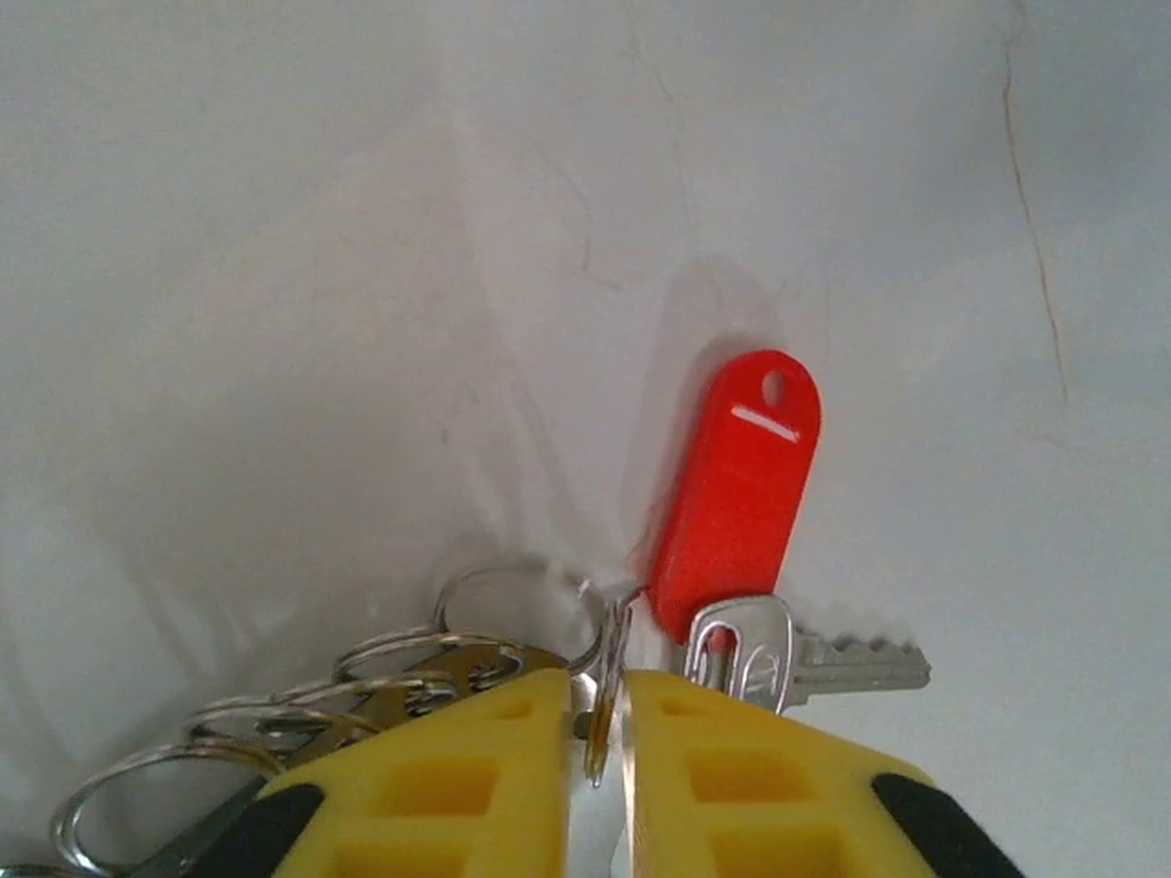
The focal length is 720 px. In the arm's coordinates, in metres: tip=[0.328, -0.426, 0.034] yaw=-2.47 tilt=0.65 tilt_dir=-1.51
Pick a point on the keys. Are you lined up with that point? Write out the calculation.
Keys: pixel (738, 494)
Going straight down, the gripper lands at: (577, 691)
Error right in the picture ≈ 0.027 m
Error up in the picture ≈ 0.027 m
Picture right, in the arm's axes = (cos(yaw), sin(yaw)) = (cos(-2.47), sin(-2.47)) = (-0.783, -0.622)
Picture up, in the arm's axes = (-sin(yaw), cos(yaw)) = (0.622, -0.783)
Move = error right * picture right + error up * picture up = 0.027 * (-0.783, -0.622) + 0.027 * (0.622, -0.783) = (-0.004, -0.038) m
Target = tip + move = (0.328, -0.426) + (-0.004, -0.038) = (0.324, -0.464) m
Distance to move = sqrt((-0.004)^2 + (-0.038)^2) = 0.038 m
Lined up (within 0.02 m)? 0.038 >= 0.02, so no
